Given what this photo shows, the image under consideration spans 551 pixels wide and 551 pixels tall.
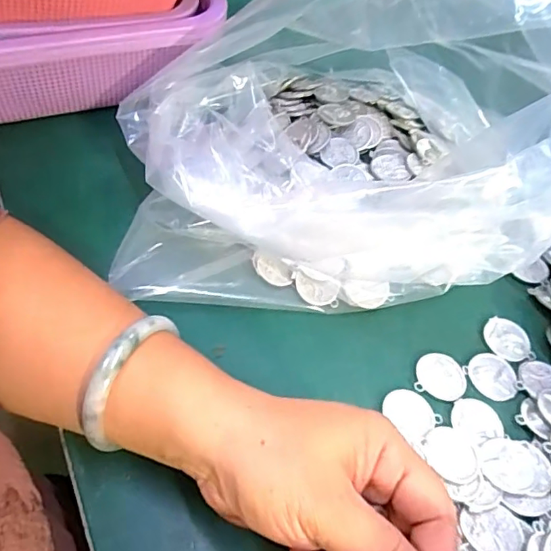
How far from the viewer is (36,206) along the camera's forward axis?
1.193ft

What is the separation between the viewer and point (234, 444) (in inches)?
8.86

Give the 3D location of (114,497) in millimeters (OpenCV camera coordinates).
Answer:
(-82, 111, 274)

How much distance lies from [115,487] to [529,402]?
0.24 m

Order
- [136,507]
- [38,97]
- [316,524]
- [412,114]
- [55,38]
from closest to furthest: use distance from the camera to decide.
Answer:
[316,524] → [136,507] → [55,38] → [38,97] → [412,114]

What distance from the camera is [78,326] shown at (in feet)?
0.81

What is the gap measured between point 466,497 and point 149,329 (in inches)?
7.34

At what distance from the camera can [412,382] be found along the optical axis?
0.34 meters

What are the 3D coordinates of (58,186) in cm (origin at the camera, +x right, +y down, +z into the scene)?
(-16.5, -6.8, 37.9)

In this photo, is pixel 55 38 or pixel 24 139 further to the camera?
pixel 24 139

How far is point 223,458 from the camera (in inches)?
8.88

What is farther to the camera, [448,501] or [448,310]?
[448,310]

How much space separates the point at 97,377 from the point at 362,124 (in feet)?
0.91

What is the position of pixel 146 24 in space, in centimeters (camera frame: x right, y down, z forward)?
(-9.4, -18.2, 35.1)

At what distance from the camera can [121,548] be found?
0.26m

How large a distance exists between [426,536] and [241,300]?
6.45 inches

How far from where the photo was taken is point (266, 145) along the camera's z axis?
0.37 meters

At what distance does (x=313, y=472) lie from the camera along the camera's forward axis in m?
0.22

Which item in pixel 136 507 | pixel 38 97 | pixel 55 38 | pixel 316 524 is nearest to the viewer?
pixel 316 524

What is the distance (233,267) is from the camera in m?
0.36

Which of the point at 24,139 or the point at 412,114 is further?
the point at 412,114

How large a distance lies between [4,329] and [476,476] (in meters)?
0.26

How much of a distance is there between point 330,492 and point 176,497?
101 mm
